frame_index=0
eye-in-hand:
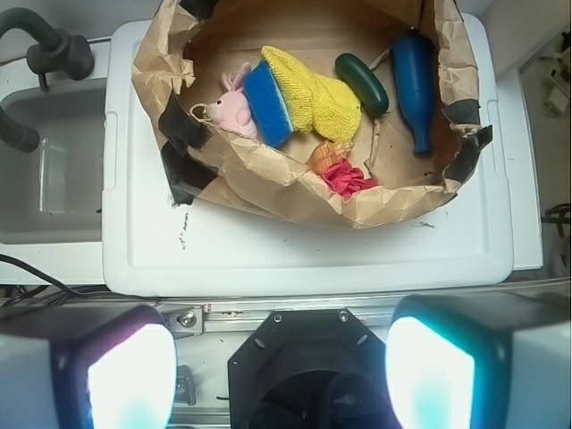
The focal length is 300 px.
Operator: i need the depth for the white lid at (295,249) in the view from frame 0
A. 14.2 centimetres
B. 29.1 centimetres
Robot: B
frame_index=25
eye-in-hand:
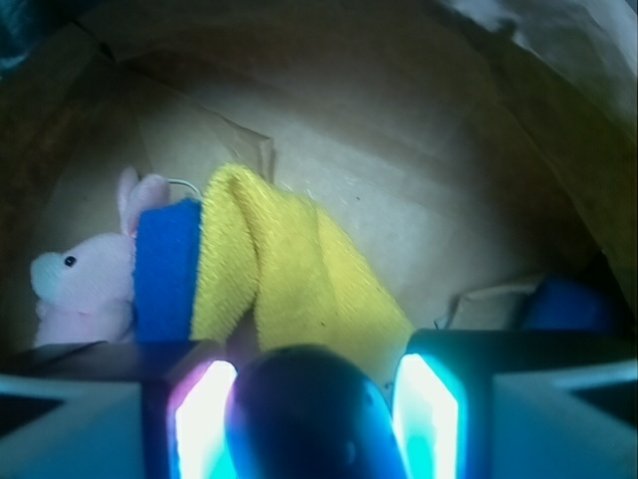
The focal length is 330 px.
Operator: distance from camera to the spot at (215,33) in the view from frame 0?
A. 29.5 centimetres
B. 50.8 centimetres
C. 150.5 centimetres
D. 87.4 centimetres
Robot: A
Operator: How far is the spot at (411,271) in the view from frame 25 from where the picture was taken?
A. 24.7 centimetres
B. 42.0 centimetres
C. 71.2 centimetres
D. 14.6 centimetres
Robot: D
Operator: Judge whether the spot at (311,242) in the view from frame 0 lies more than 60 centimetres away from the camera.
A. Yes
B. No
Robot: B
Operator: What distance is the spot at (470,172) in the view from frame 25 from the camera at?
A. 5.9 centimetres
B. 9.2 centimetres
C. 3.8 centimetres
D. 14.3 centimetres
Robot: D
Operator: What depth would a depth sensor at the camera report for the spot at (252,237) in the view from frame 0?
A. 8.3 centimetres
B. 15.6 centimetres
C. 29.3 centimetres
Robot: C
